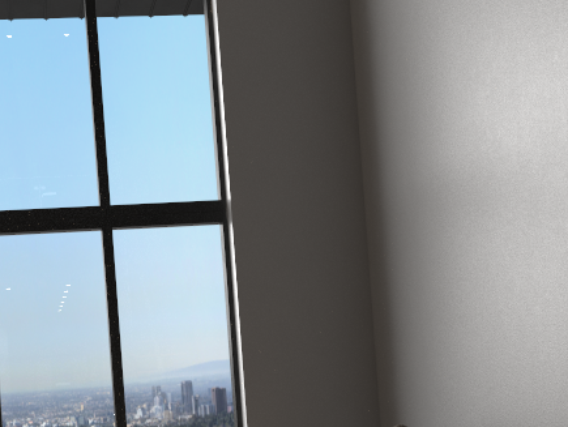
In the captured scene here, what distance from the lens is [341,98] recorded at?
8.34 meters

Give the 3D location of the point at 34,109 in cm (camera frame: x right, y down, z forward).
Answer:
(-175, -72, 812)

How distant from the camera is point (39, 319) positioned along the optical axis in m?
7.88

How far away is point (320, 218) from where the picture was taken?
26.8 ft

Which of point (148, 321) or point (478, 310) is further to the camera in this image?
point (148, 321)

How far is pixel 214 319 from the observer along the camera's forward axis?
815 centimetres

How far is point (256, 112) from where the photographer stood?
8196mm

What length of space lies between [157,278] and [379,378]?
1.72 meters

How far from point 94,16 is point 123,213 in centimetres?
138

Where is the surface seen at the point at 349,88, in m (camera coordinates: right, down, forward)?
(0.45, -0.86, 8.37)

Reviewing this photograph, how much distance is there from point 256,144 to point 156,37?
3.54ft

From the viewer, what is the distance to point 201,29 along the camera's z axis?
27.8 ft

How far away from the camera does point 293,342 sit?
26.2 ft

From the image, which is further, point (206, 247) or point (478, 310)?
point (206, 247)

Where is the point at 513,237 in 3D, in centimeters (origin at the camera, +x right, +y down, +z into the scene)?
(114, 13, 586)

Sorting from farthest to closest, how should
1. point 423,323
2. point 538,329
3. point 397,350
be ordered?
point 397,350, point 423,323, point 538,329

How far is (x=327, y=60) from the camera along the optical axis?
27.5 ft

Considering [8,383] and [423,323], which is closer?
[423,323]

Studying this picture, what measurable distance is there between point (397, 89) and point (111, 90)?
6.79 ft

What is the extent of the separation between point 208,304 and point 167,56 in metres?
1.79

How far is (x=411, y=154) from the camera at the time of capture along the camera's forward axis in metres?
7.29

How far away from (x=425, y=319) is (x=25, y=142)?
3.06 metres

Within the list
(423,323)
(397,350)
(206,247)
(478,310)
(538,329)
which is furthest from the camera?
(206,247)
